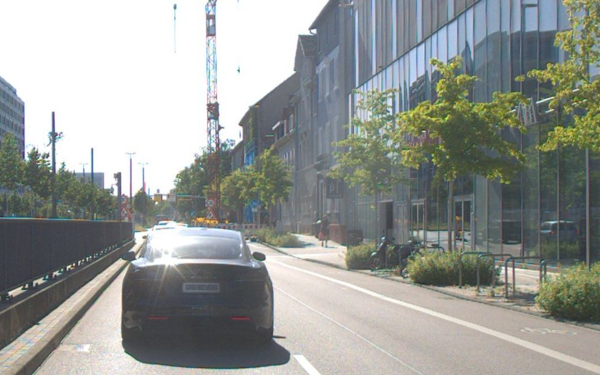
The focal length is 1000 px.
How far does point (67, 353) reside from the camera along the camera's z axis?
11582mm

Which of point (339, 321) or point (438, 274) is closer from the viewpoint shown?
point (339, 321)

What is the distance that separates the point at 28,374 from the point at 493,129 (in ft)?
69.8

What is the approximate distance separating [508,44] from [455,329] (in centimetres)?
2095

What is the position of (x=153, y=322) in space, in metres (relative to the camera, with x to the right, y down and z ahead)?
(-1.67, 1.47, 11.24)

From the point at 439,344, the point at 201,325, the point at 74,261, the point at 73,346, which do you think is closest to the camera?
the point at 201,325

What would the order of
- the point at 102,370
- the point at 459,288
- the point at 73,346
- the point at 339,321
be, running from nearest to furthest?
1. the point at 102,370
2. the point at 73,346
3. the point at 339,321
4. the point at 459,288

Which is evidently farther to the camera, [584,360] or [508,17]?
[508,17]

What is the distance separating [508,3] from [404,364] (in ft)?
82.2

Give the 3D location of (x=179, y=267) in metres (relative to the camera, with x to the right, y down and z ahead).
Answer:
(-1.42, 0.91, 11.70)

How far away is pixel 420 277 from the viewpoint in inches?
1086

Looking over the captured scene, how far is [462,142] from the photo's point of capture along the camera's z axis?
1049 inches

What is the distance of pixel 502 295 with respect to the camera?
22.7 metres

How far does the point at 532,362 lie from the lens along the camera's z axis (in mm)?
11665

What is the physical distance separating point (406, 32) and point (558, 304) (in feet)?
105

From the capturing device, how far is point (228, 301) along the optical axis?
11761 mm

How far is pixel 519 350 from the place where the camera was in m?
12.7

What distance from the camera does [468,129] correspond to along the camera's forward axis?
26540 millimetres

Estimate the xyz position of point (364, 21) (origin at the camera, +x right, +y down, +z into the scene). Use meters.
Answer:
(3.64, -9.13, 58.82)

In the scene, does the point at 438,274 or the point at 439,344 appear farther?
the point at 438,274

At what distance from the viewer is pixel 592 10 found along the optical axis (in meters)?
17.6

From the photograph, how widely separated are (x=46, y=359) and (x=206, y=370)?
1774 mm

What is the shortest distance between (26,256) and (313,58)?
216 feet
